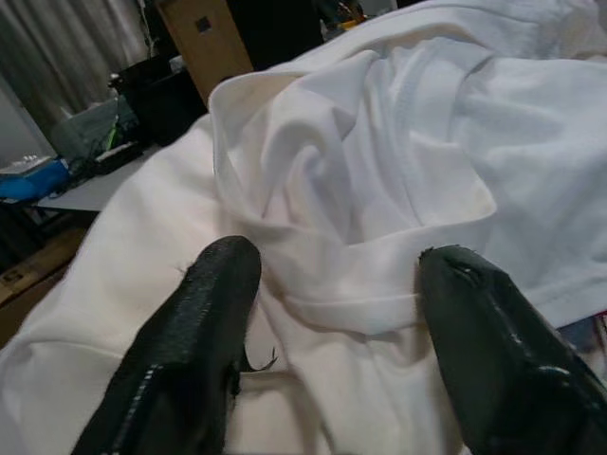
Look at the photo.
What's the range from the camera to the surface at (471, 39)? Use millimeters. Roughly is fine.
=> Roughly 158 mm from the viewpoint.
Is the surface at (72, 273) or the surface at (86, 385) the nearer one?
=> The surface at (86, 385), I think.
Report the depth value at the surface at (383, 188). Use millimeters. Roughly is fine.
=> Close to 120 mm.
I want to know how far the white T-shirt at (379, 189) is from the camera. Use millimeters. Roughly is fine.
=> Roughly 120 mm.
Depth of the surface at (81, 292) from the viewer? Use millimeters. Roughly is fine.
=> About 126 mm.
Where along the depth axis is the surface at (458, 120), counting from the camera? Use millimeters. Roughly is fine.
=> About 129 mm from the camera.
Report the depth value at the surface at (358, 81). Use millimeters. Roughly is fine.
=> Around 138 mm.
